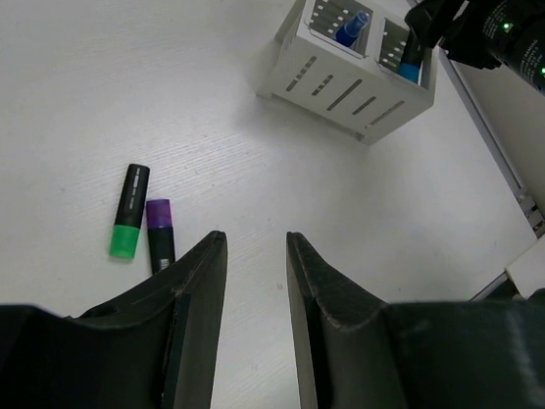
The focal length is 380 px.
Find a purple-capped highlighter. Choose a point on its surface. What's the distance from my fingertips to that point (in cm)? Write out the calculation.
Where the fingertips would meet: at (255, 238), depth ≈ 14.9 cm
Purple-capped highlighter: at (157, 208), depth ≈ 42.2 cm
Ahead = object depth − fingertip depth = 42.2 − 14.9 = 27.3 cm
Right of the fingertips ≈ -11.8 cm
Down from the fingertips ≈ -0.3 cm
Total distance = √(ahead² + right² + down²) = √(27.3² + (-11.8)² + (-0.3)²) = 29.7 cm
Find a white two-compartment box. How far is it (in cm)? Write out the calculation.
Pixel: (351, 85)
Edges: (328, 119), (386, 10)
Apparent span = √((386 − 328)² + (119 − 10)²) = 123 px
Physical span ≈ 15.2 cm
Depth = focal length × physical span ÷ apparent span = 380 × 15.2 ÷ 123 = 47.0 cm
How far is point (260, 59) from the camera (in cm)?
54.2
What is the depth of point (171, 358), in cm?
7.3
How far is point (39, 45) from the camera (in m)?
0.435
